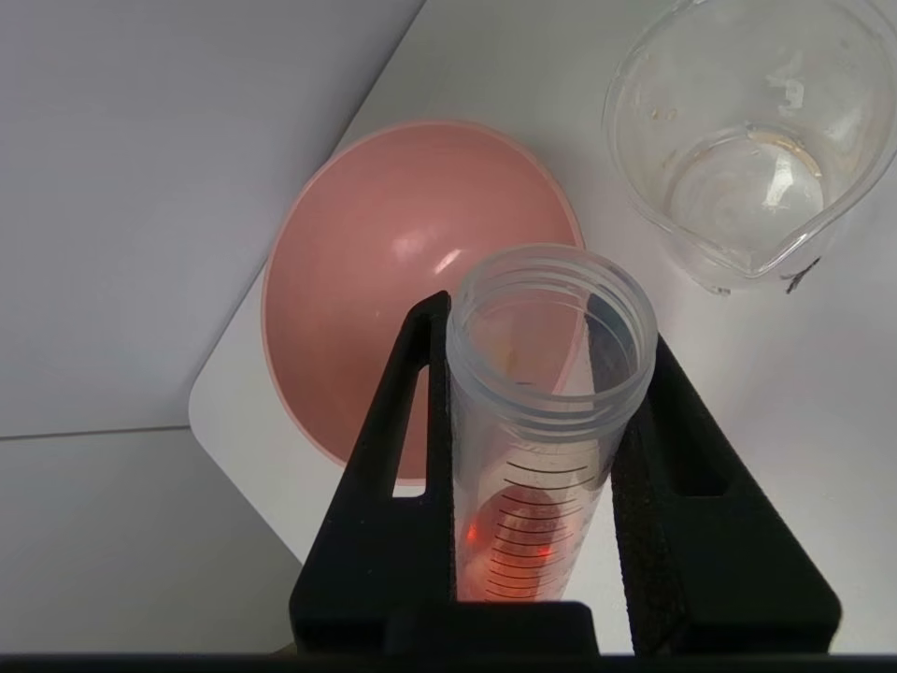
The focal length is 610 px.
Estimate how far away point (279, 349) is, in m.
0.276
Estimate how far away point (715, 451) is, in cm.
8.4
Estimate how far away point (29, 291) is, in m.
0.274
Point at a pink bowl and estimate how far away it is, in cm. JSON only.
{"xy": [436, 194], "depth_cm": 28.6}
